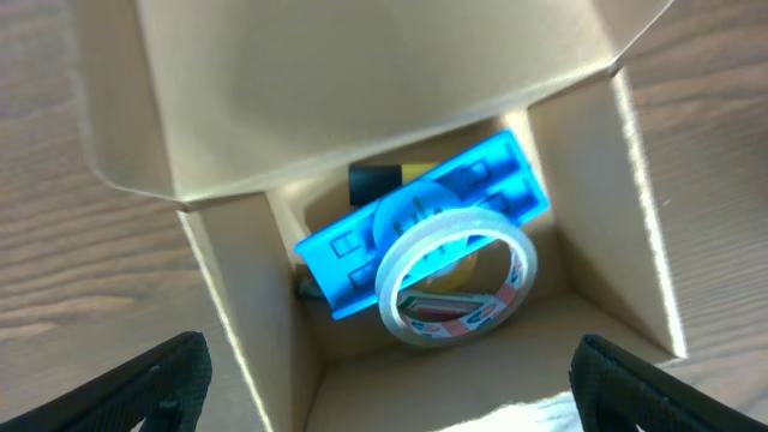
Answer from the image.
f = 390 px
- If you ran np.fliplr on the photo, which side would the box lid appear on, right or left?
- Right
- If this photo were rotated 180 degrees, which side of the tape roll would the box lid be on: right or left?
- Right
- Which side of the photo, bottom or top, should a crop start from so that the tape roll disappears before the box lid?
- Bottom
